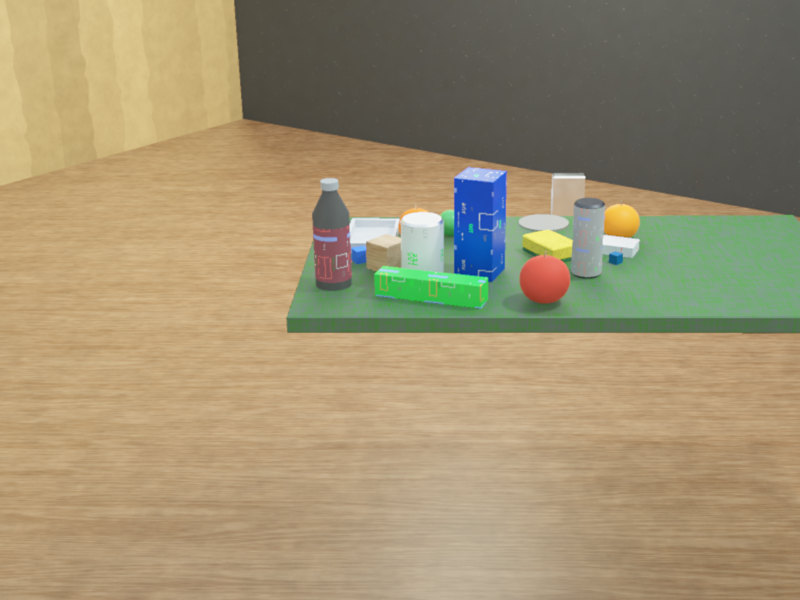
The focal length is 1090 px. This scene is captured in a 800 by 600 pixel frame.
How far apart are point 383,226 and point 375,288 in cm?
35.0

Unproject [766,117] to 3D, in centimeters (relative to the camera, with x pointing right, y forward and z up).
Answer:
(140.4, 419.4, 69.9)

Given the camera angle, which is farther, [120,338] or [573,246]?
[120,338]

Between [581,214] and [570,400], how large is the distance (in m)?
1.107

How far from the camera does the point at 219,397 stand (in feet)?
9.656

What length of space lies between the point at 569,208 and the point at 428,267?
228.6 cm

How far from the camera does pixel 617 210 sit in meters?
2.067

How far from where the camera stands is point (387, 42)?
204.11 inches

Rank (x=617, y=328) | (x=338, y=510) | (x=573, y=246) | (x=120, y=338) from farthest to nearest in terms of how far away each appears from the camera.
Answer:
1. (x=120, y=338)
2. (x=338, y=510)
3. (x=573, y=246)
4. (x=617, y=328)

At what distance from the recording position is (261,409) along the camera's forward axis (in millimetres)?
2876

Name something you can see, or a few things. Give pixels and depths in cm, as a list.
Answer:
- sponge (548, 245): 198.8 cm

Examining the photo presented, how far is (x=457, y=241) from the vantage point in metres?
1.906

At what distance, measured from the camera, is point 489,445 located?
2.683m

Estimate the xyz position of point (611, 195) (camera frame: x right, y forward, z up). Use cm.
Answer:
(87.8, 454.5, 43.4)

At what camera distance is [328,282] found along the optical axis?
188.0 cm

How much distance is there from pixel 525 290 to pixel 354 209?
269.1 centimetres

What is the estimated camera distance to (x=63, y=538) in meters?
2.354
